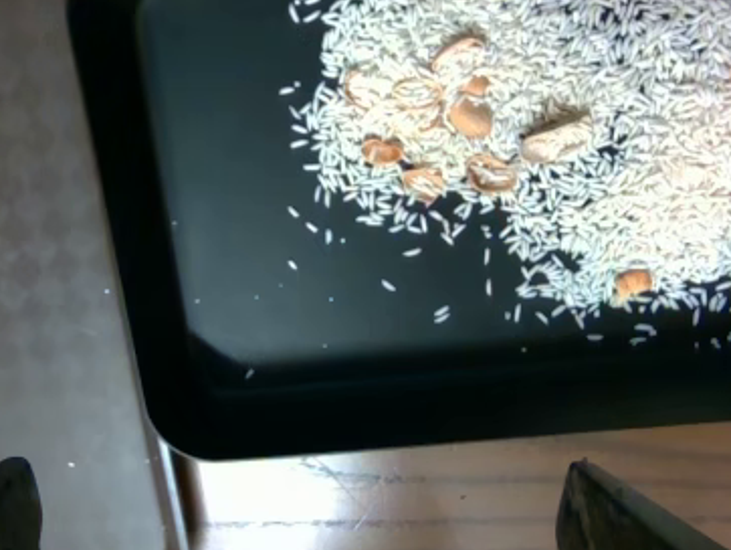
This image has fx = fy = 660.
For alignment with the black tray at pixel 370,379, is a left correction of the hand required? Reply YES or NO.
NO
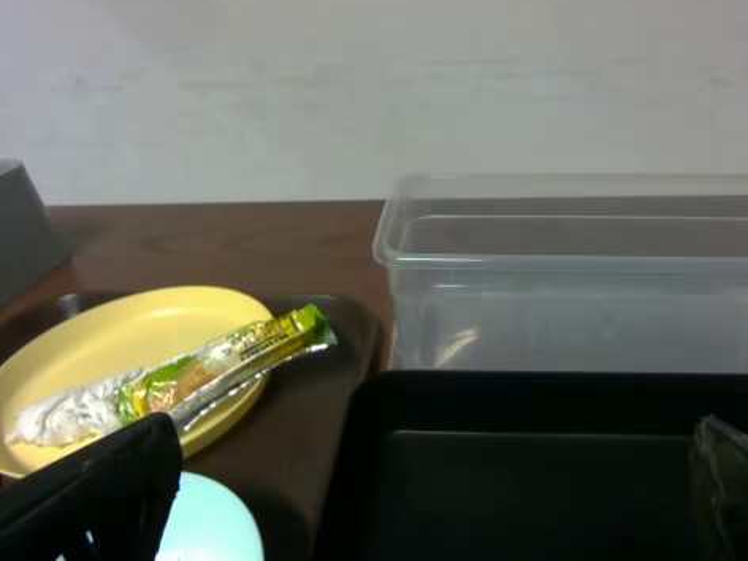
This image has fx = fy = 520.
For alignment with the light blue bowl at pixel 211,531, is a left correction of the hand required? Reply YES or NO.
YES
